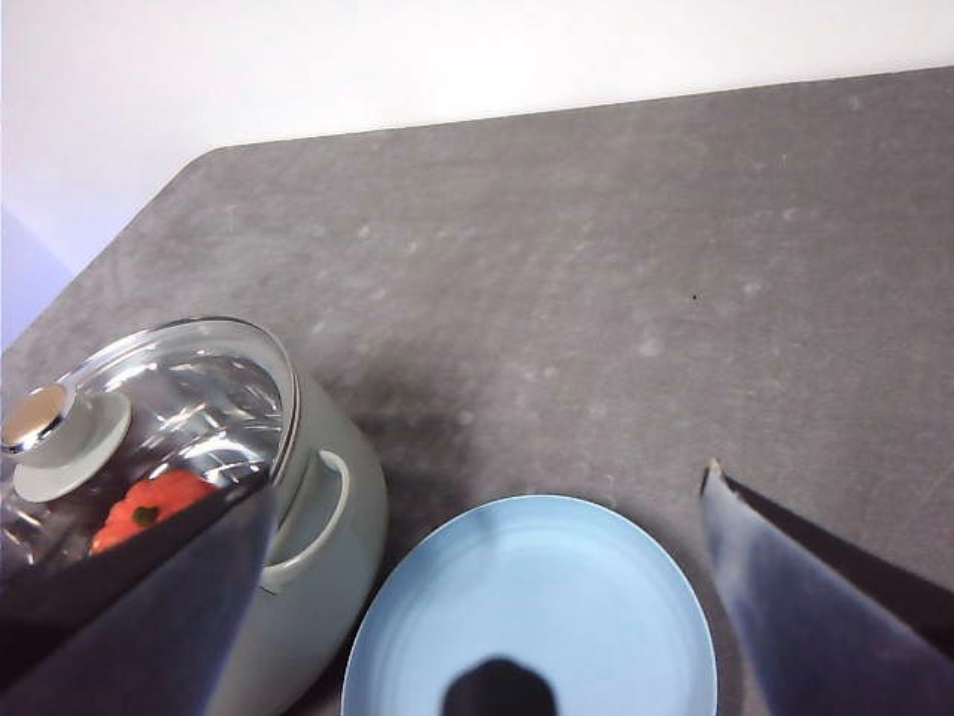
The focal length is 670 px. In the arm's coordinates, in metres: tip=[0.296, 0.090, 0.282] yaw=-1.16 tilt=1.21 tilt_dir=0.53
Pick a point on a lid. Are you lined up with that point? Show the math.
Lid: at (194, 394)
Going straight down, the gripper lands: below the picture
Error right in the picture ≈ -0.261 m
Error up in the picture ≈ 0.243 m
Picture right, in the arm's axes = (cos(yaw), sin(yaw)) = (cos(-1.16), sin(-1.16)) = (0.399, -0.917)
Picture up, in the arm's axes = (-sin(yaw), cos(yaw)) = (0.917, 0.399)
Move = error right · picture right + error up · picture up = -0.261 · (0.399, -0.917) + 0.243 · (0.917, 0.399) = (0.119, 0.336) m
Goal = tip + move = (0.296, 0.090) + (0.119, 0.336) = (0.415, 0.426) m
Length of the move = √(0.119² + 0.336²) = 0.356 m
Lined up (within 0.02 m)? 0.356 ≥ 0.02, so no
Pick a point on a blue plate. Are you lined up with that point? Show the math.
Blue plate: at (544, 582)
Going straight down, the gripper lands: below the picture
Error right in the picture ≈ -0.039 m
Error up in the picture ≈ 0.122 m
Picture right, in the arm's axes = (cos(yaw), sin(yaw)) = (cos(-1.16), sin(-1.16)) = (0.399, -0.917)
Picture up, in the arm's axes = (-sin(yaw), cos(yaw)) = (0.917, 0.399)
Move = error right · picture right + error up · picture up = -0.039 · (0.399, -0.917) + 0.122 · (0.917, 0.399) = (0.096, 0.084) m
Goal = tip + move = (0.296, 0.090) + (0.096, 0.084) = (0.392, 0.174) m
Length of the move = √(0.096² + 0.084²) = 0.128 m
Lined up (within 0.02 m)? 0.128 ≥ 0.02, so no
